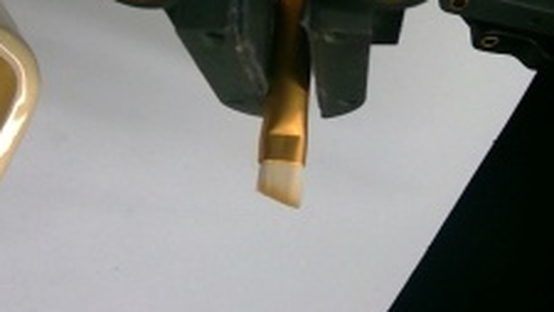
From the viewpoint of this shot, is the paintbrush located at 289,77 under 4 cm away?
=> no
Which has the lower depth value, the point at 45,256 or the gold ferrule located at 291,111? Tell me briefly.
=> The gold ferrule located at 291,111 sits closer.
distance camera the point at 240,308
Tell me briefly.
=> Depth: 41.6 cm.
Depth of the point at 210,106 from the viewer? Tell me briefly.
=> Close to 30.9 cm.
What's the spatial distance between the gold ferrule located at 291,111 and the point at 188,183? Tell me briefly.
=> Straight line: 23.9 cm.
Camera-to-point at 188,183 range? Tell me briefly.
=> It's about 32.9 cm away.
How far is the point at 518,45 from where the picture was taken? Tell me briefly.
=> That's 14.5 cm.
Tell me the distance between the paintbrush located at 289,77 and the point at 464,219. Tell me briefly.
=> Just about 102.5 cm.
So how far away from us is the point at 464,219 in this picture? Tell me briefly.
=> Somewhere near 104.2 cm.
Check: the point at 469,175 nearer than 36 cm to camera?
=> no
